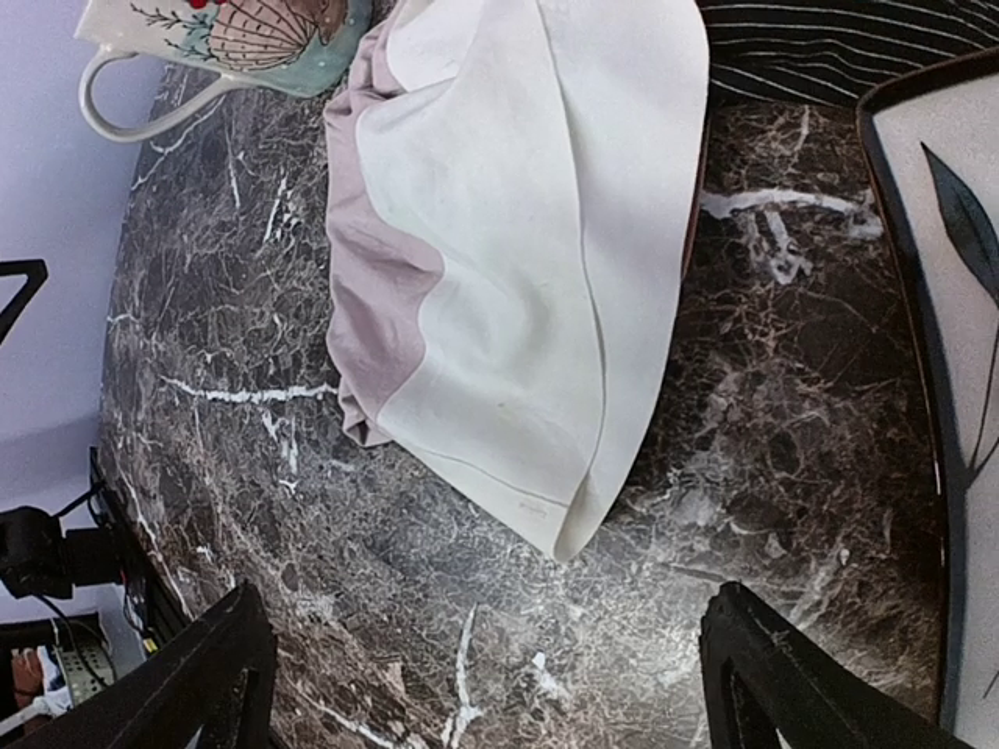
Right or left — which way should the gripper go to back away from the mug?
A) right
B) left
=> A
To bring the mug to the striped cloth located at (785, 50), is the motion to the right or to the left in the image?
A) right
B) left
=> A
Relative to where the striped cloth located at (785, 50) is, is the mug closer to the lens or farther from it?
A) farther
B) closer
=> A
